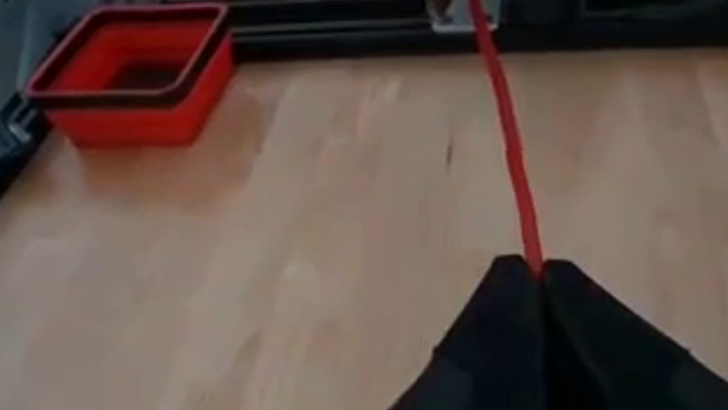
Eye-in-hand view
* **depth at point (648,262) (centimetres):** 39.4
* **point (19,167) camera range (centimetres):** 55.4
* **measured distance point (19,167) to point (648,262) (centimetres):** 42.4
* **point (476,323) z-depth (centimetres):** 8.2
* **measured depth of point (355,381) (centimetres):** 38.2
* **d(point (432,40), point (195,297)) (centimetres):** 25.5
* **depth to point (432,40) (centimetres):** 55.9
